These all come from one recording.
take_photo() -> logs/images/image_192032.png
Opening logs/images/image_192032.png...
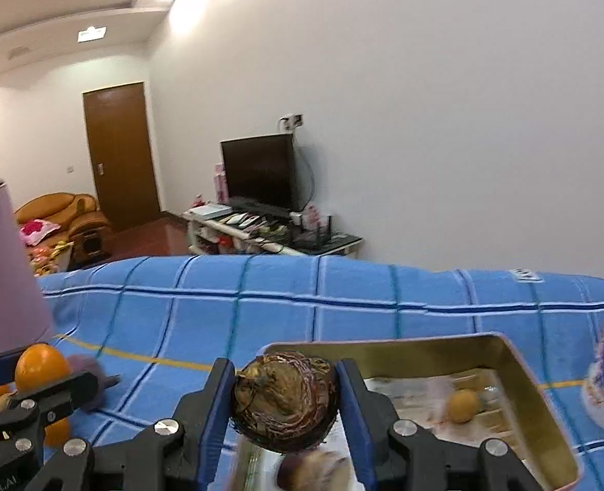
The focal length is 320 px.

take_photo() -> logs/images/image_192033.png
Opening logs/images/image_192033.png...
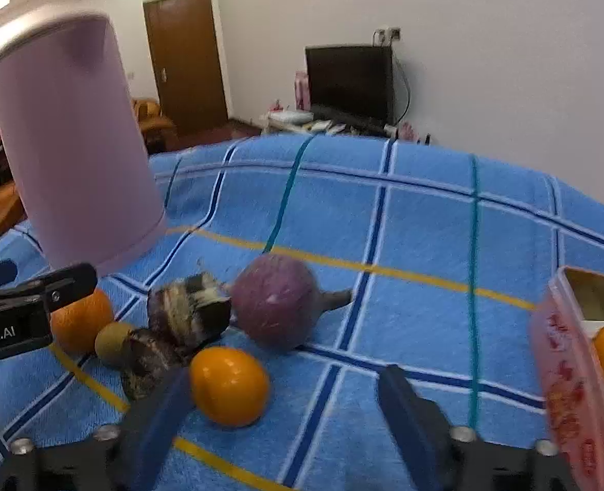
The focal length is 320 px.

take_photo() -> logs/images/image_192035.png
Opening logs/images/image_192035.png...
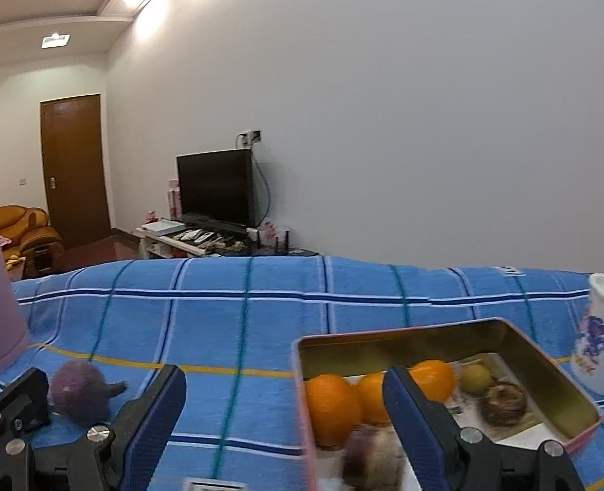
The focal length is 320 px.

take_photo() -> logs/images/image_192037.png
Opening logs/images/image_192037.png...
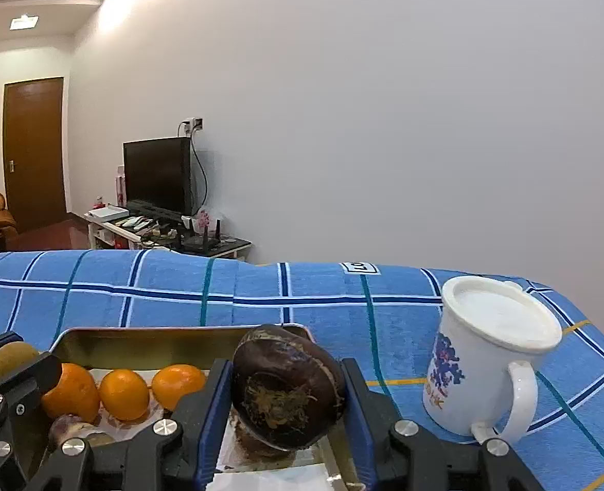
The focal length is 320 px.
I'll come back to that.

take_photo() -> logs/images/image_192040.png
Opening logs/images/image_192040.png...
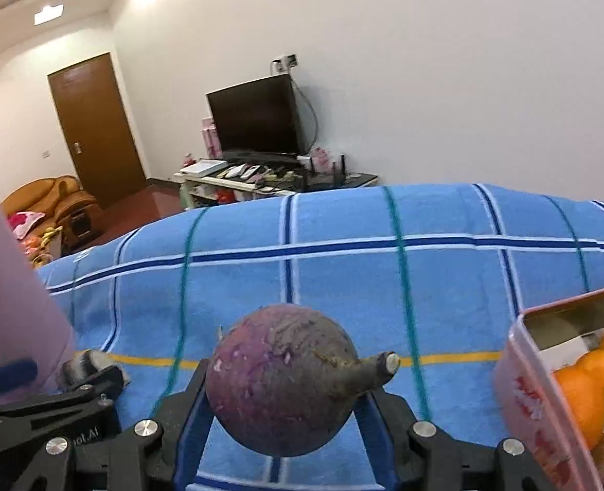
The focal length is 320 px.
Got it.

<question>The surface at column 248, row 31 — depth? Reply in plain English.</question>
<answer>In camera coordinates, the surface at column 248, row 31 has a depth of 62.4 in.</answer>
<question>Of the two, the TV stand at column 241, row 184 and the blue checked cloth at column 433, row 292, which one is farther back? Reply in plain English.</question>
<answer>Comparing the TV stand at column 241, row 184 with the blue checked cloth at column 433, row 292, the object at greater depth is the TV stand.</answer>
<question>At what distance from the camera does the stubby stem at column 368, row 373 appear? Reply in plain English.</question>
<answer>The camera's distance to the stubby stem at column 368, row 373 comes out to 3.0 in.</answer>
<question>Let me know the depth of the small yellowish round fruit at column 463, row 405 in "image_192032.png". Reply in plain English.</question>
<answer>The picture puts the small yellowish round fruit at column 463, row 405 in "image_192032.png" at a depth of 7.3 in.</answer>
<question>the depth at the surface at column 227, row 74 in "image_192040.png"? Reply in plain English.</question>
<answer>Looking through the camera, the surface at column 227, row 74 in "image_192040.png" is about 75.1 in away.</answer>
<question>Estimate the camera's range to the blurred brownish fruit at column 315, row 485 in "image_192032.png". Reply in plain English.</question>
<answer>The camera's distance to the blurred brownish fruit at column 315, row 485 in "image_192032.png" comes out to 5.0 in.</answer>
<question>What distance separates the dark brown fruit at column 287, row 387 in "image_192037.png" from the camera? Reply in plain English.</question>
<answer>The dark brown fruit at column 287, row 387 in "image_192037.png" sits 3.6 in from the camera.</answer>
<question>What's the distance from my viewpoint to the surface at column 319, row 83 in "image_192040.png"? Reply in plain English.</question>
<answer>The camera's distance to the surface at column 319, row 83 in "image_192040.png" comes out to 57.4 in.</answer>
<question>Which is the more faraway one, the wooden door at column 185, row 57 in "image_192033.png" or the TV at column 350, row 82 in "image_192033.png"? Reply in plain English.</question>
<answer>Comparing the wooden door at column 185, row 57 in "image_192033.png" with the TV at column 350, row 82 in "image_192033.png", the object at greater depth is the wooden door.</answer>
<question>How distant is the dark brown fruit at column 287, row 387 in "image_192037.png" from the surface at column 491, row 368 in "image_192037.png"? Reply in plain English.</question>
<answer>Going straight from the surface at column 491, row 368 in "image_192037.png" to the dark brown fruit at column 287, row 387 in "image_192037.png" covers 5.7 in.</answer>
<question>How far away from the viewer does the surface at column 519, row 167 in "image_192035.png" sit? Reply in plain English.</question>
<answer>From the lens, the surface at column 519, row 167 in "image_192035.png" is about 36.7 in away.</answer>
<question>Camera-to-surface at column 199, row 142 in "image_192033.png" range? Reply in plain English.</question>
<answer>Along the camera's viewing axis, the surface at column 199, row 142 in "image_192033.png" is 144.2 in out.</answer>
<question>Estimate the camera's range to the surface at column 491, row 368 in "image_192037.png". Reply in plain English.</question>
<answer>Measured from the camera, the surface at column 491, row 368 in "image_192037.png" is 6.3 in away.</answer>
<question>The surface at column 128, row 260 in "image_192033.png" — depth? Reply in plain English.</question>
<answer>Along the camera's viewing axis, the surface at column 128, row 260 in "image_192033.png" is 9.8 in out.</answer>
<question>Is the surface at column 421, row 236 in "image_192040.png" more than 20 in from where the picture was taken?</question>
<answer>No.</answer>
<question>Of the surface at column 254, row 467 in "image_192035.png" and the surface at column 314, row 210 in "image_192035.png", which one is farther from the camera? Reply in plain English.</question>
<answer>In terms of distance to the camera, between the surface at column 314, row 210 in "image_192035.png" and the surface at column 254, row 467 in "image_192035.png" the larger belongs to the surface at column 314, row 210 in "image_192035.png".</answer>
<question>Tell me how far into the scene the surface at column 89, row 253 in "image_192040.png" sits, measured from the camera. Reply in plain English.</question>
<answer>Seen from the camera, the surface at column 89, row 253 in "image_192040.png" lies at a depth of 10.8 in.</answer>
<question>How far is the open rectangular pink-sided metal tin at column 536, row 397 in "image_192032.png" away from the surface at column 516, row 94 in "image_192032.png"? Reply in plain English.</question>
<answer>Between the open rectangular pink-sided metal tin at column 536, row 397 in "image_192032.png" and the surface at column 516, row 94 in "image_192032.png", the distance is 44.0 in.</answer>
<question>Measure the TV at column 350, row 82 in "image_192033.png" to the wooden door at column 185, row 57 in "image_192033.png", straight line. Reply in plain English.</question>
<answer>The distance of the TV at column 350, row 82 in "image_192033.png" from the wooden door at column 185, row 57 in "image_192033.png" is about 117.8 in.</answer>
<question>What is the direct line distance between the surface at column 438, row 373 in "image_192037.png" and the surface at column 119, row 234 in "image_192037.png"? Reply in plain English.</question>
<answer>The segment joining the surface at column 438, row 373 in "image_192037.png" and the surface at column 119, row 234 in "image_192037.png" has a length of 76.4 in.</answer>
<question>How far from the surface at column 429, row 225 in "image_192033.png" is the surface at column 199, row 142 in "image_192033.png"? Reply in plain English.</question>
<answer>Taking depth into account, the surface at column 199, row 142 in "image_192033.png" and the surface at column 429, row 225 in "image_192033.png" are 154.0 in apart.</answer>
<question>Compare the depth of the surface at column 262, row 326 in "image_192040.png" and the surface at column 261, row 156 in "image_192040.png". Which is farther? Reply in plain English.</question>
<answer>In terms of distance to the camera, between the surface at column 262, row 326 in "image_192040.png" and the surface at column 261, row 156 in "image_192040.png" the larger belongs to the surface at column 261, row 156 in "image_192040.png".</answer>
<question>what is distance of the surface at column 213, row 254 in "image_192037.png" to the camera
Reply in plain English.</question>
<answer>The surface at column 213, row 254 in "image_192037.png" sits 55.9 in from the camera.</answer>
